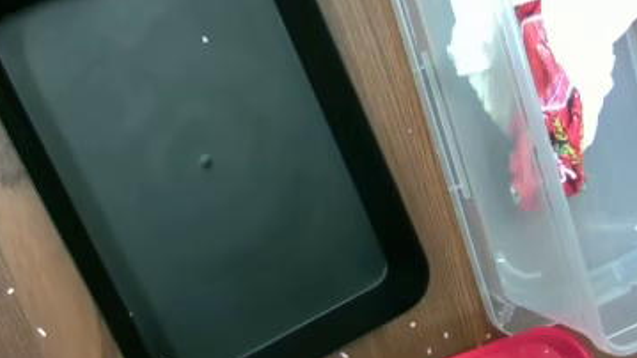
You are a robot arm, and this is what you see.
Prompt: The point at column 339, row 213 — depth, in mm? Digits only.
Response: 381

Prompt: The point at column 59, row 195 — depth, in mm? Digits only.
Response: 325

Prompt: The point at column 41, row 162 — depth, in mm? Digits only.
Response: 322

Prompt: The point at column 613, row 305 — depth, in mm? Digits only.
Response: 427

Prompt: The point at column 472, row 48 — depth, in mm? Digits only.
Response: 381

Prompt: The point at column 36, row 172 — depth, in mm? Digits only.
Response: 314

